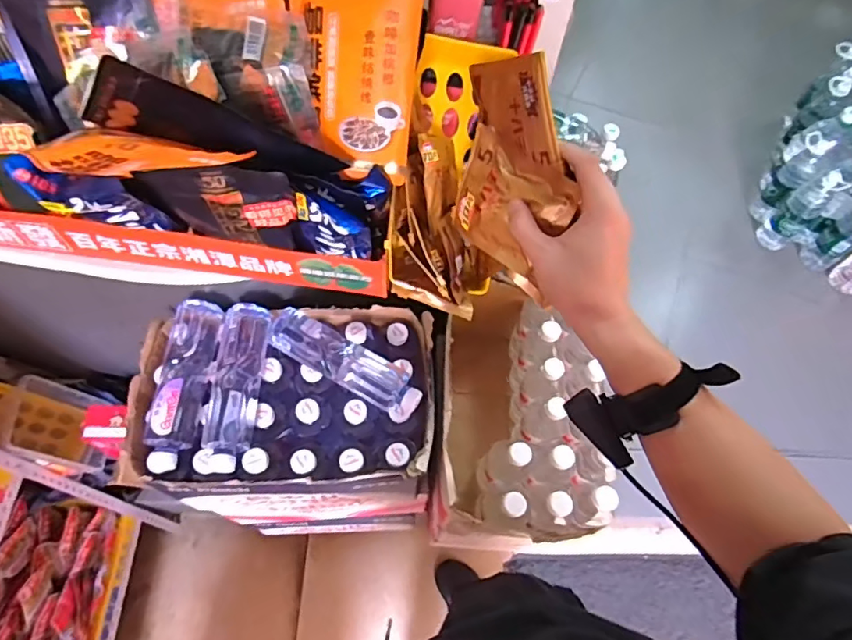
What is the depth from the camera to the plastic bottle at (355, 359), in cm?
74.5
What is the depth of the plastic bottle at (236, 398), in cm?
73.3
